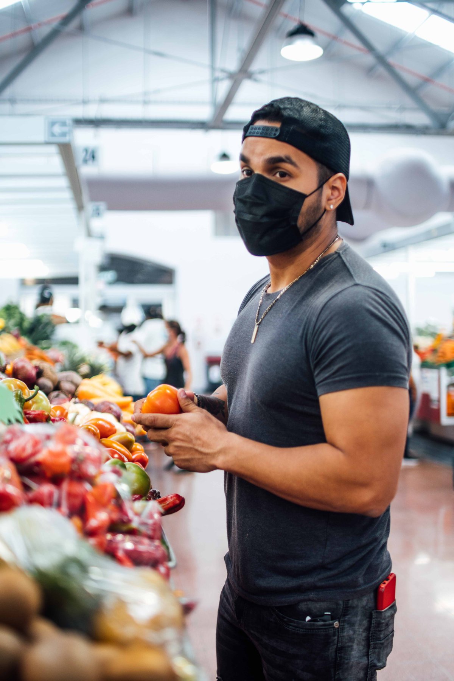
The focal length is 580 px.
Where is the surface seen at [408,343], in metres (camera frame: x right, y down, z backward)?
(0.36, 0.01, -1.15)

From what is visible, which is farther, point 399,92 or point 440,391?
point 399,92

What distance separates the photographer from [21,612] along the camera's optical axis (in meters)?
0.51

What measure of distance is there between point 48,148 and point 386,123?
8.02 m

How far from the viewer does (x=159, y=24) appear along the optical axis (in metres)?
11.2

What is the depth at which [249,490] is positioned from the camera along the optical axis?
1.28 metres

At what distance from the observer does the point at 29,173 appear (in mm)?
4492

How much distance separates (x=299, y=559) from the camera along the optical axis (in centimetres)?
119

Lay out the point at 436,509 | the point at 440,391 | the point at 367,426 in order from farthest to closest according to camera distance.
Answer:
the point at 440,391
the point at 436,509
the point at 367,426

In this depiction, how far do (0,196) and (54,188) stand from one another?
457mm

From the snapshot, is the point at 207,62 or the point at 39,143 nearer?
the point at 39,143

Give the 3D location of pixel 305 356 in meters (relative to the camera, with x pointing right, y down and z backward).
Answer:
(0.16, 0.03, -1.16)

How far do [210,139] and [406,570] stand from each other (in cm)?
1027

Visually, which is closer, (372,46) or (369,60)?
(372,46)

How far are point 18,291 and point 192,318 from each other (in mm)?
3897

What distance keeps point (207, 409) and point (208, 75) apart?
451 inches

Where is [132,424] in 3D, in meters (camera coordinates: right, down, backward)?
(-0.36, 0.32, -2.22)

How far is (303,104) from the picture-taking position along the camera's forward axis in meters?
1.27

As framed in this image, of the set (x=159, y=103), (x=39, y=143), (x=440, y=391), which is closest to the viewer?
(x=39, y=143)

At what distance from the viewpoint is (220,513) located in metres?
4.39

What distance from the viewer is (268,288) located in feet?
4.80

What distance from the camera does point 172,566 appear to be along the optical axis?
0.80m

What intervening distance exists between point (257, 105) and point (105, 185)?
4.82 metres
